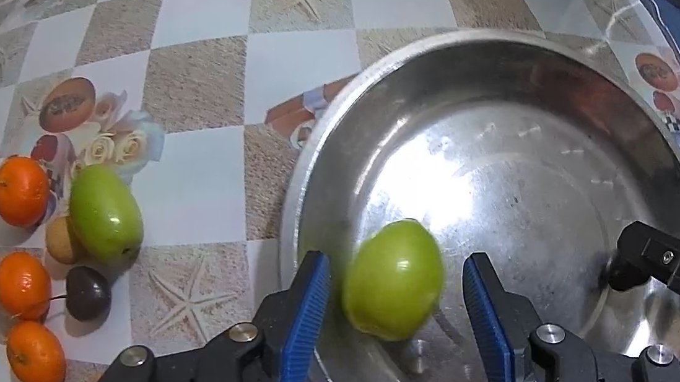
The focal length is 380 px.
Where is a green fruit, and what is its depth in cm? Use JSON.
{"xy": [394, 279], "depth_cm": 13.4}
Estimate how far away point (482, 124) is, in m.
0.205
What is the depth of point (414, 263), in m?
0.141
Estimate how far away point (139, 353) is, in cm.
6.2
